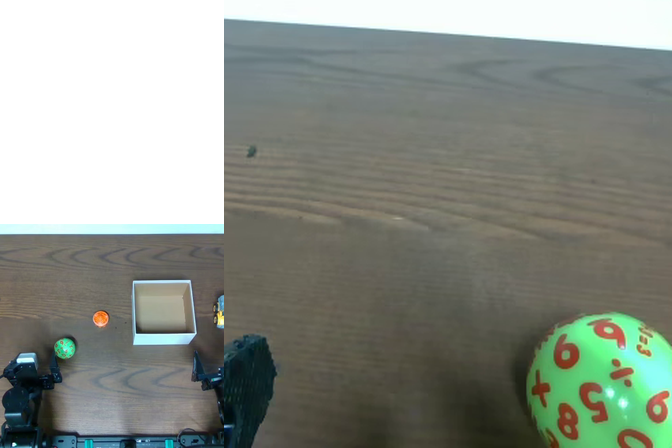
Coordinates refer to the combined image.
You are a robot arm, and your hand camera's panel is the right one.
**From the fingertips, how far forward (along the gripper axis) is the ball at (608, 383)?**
Around 42 millimeters forward.

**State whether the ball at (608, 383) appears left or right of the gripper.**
Right, as far as I can tell.

